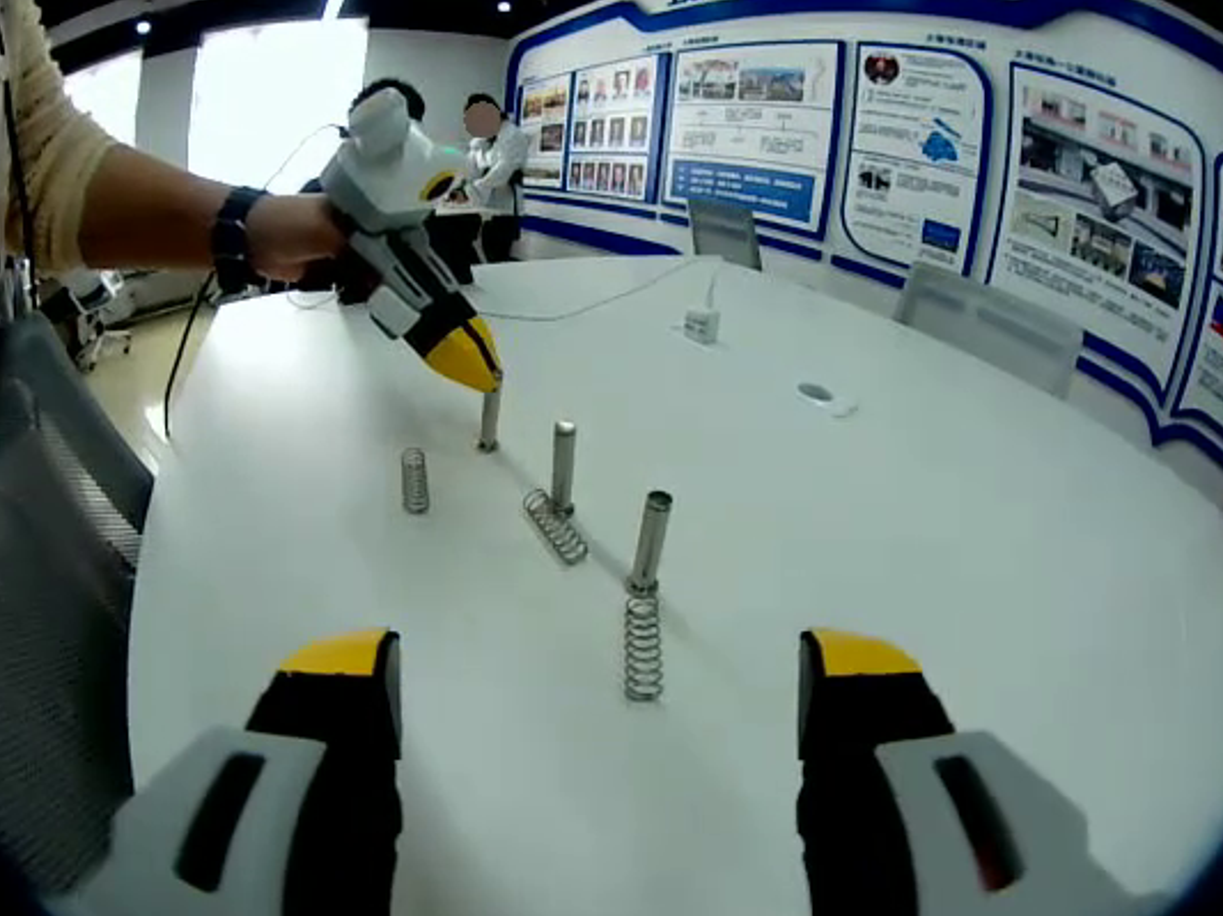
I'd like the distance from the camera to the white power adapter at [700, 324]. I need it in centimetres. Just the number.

56.0

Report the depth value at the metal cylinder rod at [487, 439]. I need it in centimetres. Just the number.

32.6

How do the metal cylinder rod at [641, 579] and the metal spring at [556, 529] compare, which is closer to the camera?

metal cylinder rod

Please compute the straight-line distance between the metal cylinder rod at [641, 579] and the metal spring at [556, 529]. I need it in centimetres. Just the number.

6.1

